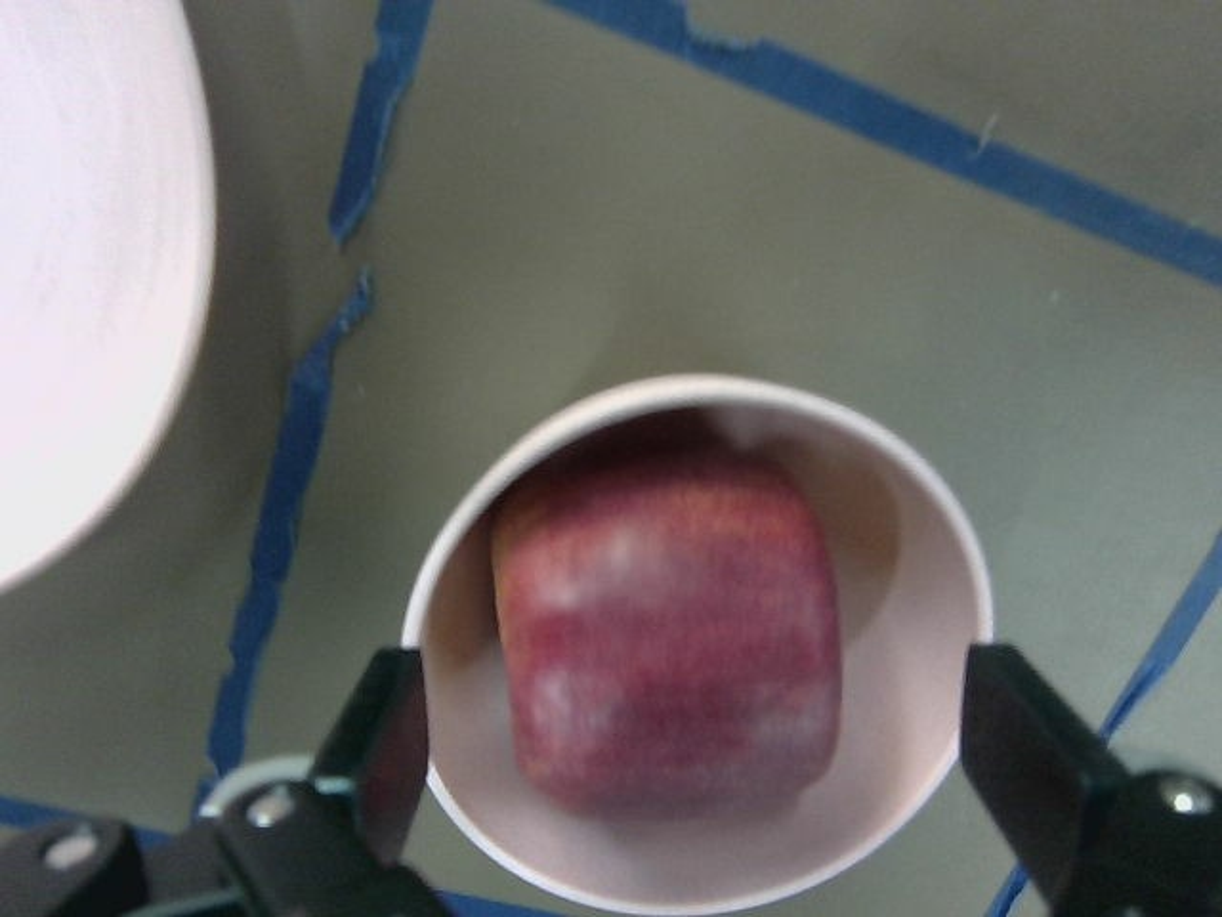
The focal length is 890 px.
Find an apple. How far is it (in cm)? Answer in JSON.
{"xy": [663, 583], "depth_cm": 16.0}
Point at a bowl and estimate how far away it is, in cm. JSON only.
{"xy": [902, 539], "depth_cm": 19.3}
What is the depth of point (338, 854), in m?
0.089
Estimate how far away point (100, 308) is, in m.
0.188
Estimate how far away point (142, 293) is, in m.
0.181
